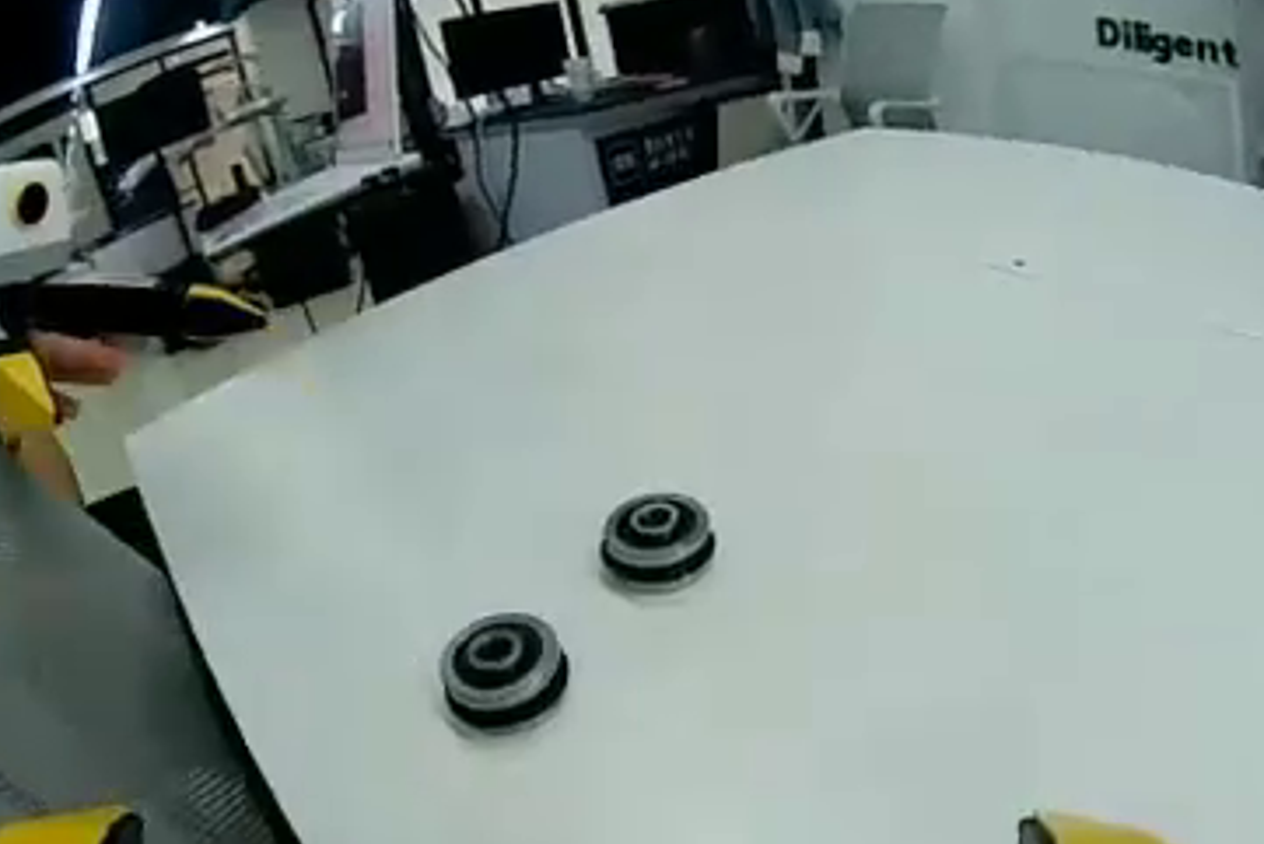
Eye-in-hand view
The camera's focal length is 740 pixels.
[request] Looking at the picture, what's the actual width of the small metal wheel at [505, 670]?
[reply] Approximately 1.7in.
[request] How far away does the small metal wheel at [505, 670] sit from the point where this was shot?
[reply] Approximately 9.3in.
